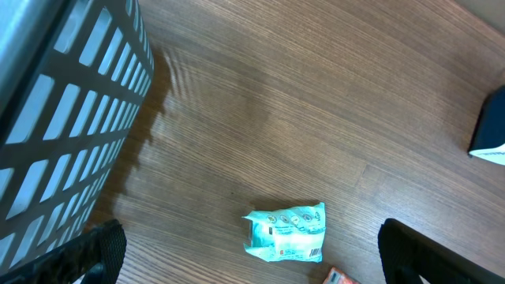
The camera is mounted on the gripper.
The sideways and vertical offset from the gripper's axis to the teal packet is 4cm to the right and 17cm down.
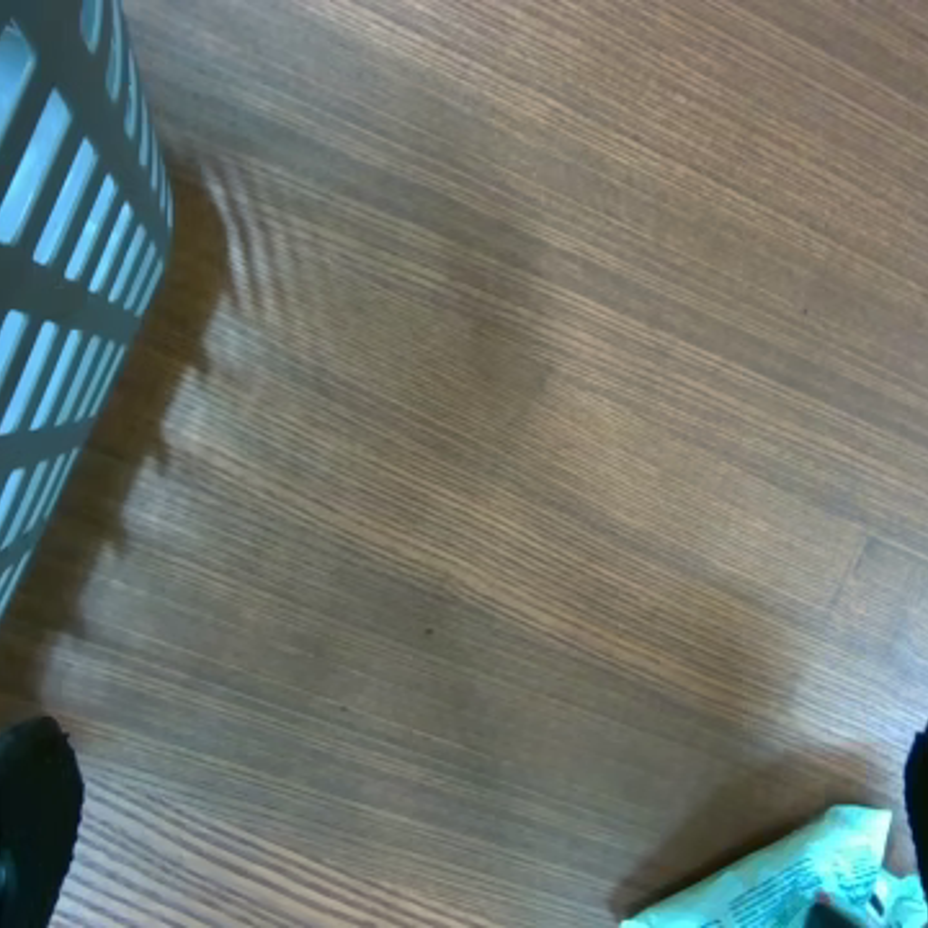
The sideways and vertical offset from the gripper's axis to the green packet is 14cm to the right and 24cm down.
